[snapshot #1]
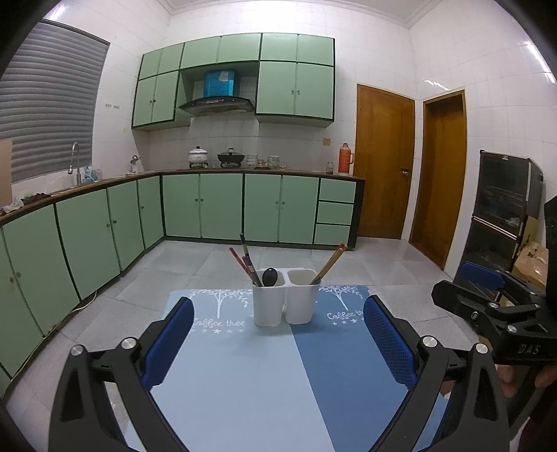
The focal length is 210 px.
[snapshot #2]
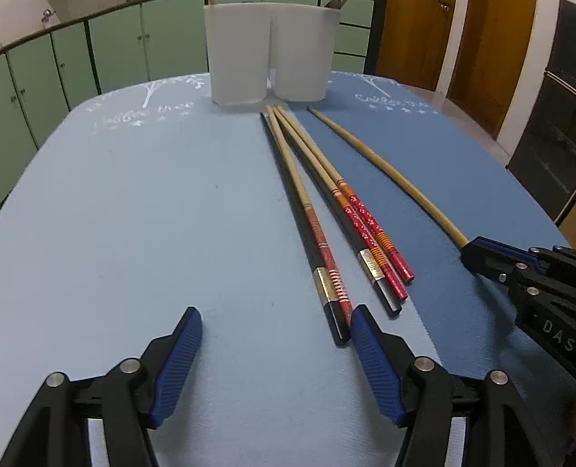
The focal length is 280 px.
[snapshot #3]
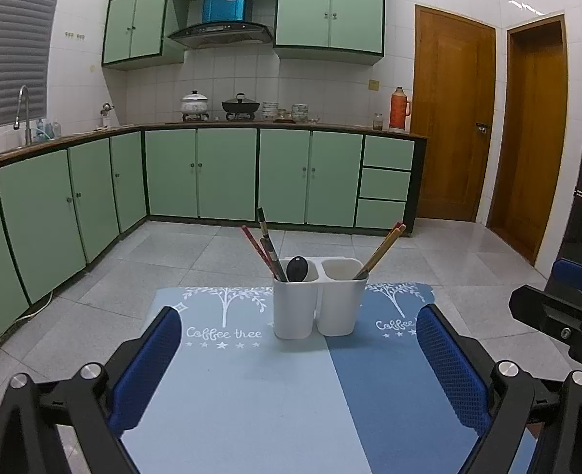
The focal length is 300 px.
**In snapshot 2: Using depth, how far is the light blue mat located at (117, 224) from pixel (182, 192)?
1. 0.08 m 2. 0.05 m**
2.

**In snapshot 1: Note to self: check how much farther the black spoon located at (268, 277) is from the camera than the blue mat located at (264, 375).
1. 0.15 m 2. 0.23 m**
1.

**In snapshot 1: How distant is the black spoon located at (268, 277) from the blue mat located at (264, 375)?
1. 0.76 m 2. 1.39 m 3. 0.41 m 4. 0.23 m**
4.

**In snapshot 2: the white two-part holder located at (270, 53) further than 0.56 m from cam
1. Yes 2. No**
2.

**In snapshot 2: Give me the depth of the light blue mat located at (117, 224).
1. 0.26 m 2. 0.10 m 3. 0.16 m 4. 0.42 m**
3.

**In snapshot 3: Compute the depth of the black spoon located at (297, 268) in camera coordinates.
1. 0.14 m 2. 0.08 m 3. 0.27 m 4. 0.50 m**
4.

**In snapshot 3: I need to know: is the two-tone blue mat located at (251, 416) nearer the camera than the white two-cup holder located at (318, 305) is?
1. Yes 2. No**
1.

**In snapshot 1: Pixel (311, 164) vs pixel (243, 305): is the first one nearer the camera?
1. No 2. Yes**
1.

